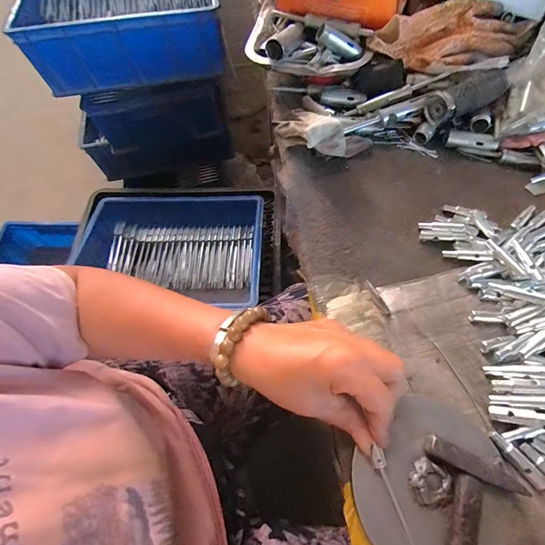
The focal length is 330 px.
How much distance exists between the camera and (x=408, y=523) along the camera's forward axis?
0.27 m

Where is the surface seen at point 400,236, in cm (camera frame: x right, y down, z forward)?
(15.8, -4.5, 39.2)

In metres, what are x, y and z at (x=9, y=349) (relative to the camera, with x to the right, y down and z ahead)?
(-0.196, 0.056, 0.268)

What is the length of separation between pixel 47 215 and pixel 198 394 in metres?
1.14

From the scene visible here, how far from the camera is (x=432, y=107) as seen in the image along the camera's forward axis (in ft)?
1.36

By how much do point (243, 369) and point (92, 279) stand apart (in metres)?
0.20

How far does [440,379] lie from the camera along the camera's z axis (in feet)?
1.04

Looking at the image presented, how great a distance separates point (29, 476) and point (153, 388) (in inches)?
8.42

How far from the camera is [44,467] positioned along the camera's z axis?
0.791ft

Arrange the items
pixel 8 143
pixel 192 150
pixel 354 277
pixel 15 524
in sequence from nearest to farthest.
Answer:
pixel 15 524, pixel 354 277, pixel 192 150, pixel 8 143

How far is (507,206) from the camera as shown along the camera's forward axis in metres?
0.40

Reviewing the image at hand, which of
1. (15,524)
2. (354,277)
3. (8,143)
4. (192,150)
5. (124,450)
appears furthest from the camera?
(8,143)

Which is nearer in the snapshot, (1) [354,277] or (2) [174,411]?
(1) [354,277]

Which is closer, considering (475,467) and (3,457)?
(3,457)

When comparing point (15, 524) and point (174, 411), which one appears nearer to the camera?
point (15, 524)

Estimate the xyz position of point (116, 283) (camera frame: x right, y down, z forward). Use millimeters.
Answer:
(-157, 9, 349)

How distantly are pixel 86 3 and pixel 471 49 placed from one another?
2.906 feet

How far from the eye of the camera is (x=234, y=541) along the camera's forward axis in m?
0.41

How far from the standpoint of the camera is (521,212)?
390mm

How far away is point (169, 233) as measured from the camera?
0.71 metres

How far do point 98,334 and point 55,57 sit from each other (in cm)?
63.4

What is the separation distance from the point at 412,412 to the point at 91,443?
0.878ft

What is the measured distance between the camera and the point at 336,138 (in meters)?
0.41
